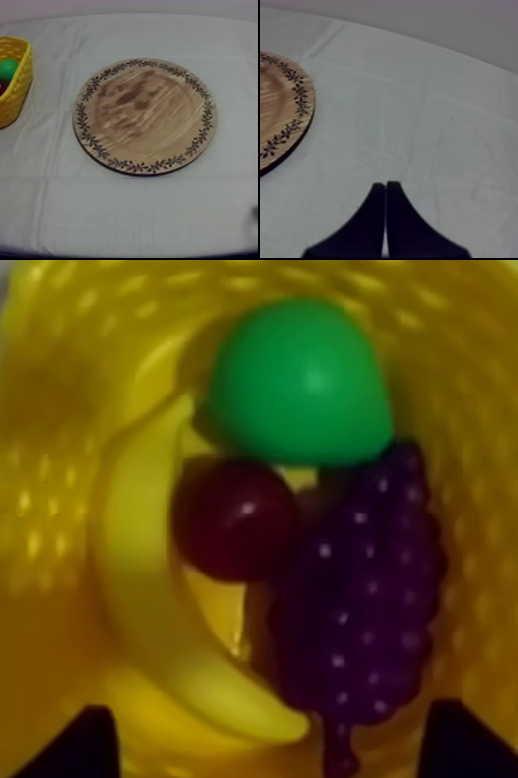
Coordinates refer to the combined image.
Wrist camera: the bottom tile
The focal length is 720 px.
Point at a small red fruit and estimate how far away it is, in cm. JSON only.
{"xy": [236, 520], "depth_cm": 29.3}
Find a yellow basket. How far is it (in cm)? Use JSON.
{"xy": [50, 382], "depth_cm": 25.4}
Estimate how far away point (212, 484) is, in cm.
29.6
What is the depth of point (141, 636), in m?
0.285
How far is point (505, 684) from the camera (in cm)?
24.3
